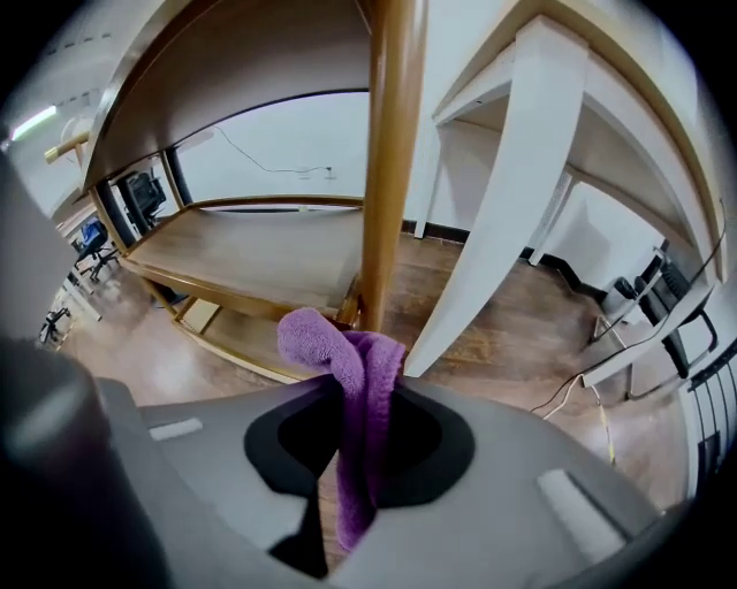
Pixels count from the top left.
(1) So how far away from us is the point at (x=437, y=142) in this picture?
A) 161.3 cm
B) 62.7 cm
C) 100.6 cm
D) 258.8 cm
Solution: B
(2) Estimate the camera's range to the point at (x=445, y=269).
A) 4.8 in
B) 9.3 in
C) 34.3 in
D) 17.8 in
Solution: C
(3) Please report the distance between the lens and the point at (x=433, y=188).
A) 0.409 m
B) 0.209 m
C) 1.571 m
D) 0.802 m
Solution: D
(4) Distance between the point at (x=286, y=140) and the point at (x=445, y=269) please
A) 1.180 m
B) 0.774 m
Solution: A
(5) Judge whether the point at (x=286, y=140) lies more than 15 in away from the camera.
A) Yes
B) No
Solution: A
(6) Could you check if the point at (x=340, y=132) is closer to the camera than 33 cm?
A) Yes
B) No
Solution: B
